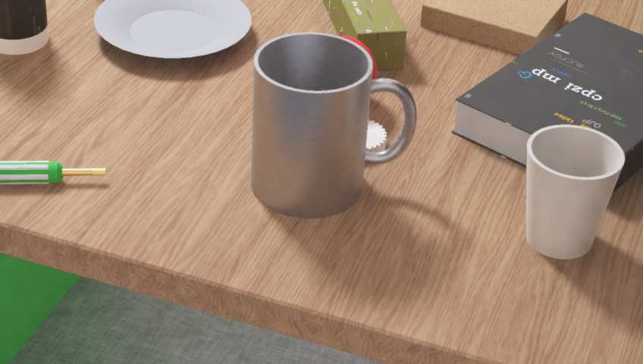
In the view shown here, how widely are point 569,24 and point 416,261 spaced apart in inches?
13.46

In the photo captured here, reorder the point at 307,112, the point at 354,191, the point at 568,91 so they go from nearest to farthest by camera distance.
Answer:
the point at 307,112, the point at 354,191, the point at 568,91

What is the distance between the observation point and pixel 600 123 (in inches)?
41.31

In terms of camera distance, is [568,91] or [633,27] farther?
[633,27]

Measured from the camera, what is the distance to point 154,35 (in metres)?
1.186

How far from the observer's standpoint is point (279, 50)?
98.5 centimetres

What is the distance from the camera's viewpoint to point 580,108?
106.7 cm

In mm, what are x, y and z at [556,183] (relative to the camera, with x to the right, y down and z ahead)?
(163, 1, 913)

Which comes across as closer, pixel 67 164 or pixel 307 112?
pixel 307 112

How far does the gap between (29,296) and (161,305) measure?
0.231 metres

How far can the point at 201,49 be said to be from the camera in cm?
115.6

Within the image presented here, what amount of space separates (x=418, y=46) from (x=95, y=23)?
0.955 feet

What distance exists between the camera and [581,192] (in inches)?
35.94

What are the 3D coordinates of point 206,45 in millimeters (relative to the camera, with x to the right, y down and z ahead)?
(-102, -122, 1177)

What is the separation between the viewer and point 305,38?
98.8cm

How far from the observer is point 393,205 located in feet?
3.288

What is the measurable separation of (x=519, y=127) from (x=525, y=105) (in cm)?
3.4
